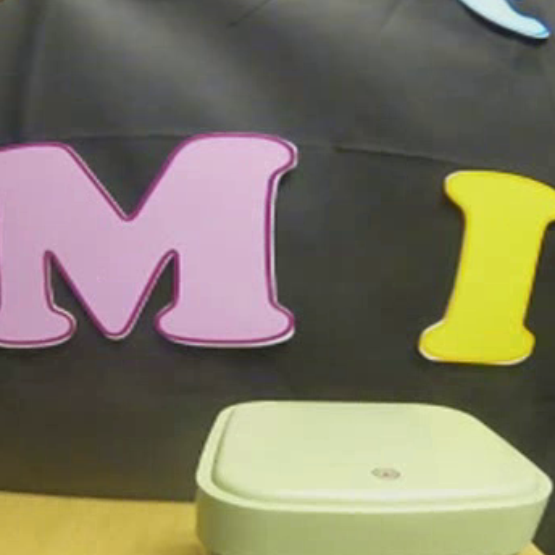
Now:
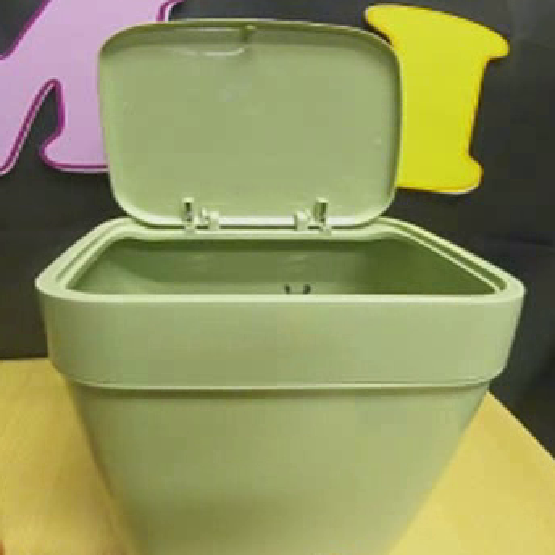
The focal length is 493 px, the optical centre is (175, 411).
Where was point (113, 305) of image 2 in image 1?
[265, 505]
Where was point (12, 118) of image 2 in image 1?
[133, 285]
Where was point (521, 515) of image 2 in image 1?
out of view
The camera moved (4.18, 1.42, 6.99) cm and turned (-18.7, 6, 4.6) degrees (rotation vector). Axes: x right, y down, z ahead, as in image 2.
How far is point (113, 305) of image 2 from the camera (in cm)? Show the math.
Same point in image 1: (265, 505)
Lens distortion: too large to triangulate
Depth by eye ~ 17.1 cm
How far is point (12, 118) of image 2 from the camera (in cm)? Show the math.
Same point in image 1: (133, 285)
Lens distortion: too large to triangulate
Depth by eye ~ 38.1 cm
